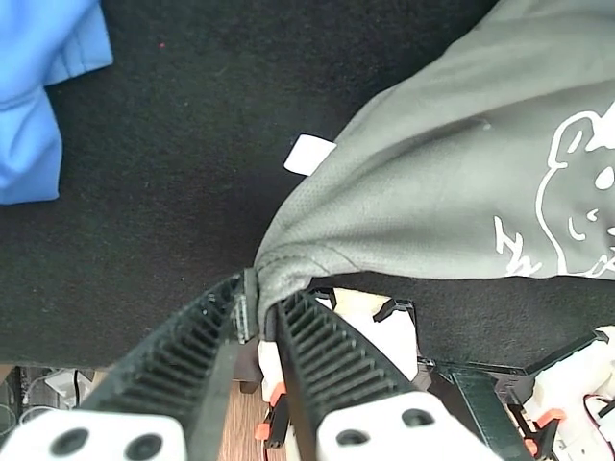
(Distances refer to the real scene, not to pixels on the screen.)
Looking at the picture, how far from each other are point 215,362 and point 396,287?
0.214 meters

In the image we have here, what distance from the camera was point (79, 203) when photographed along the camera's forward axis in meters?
0.227

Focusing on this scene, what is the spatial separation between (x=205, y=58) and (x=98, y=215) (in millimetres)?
99

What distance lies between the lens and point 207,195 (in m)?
0.226

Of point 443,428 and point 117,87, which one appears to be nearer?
point 443,428

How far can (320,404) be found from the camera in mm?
86

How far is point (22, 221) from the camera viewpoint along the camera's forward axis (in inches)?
9.04

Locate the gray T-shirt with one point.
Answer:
[432,182]

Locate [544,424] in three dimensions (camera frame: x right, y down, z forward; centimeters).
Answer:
(20.9, 17.0, 37.0)

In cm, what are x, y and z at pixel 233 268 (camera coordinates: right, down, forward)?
(-3.7, 2.6, 25.4)

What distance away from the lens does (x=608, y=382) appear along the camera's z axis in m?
0.346

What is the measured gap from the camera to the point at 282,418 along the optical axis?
0.918 feet

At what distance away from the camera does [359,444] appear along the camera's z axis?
0.074 meters

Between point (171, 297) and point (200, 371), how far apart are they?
0.178 m

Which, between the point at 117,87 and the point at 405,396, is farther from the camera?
the point at 117,87

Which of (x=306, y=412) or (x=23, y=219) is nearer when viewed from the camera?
(x=306, y=412)

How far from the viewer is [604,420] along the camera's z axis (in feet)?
1.124

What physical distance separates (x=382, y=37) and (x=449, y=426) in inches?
6.75
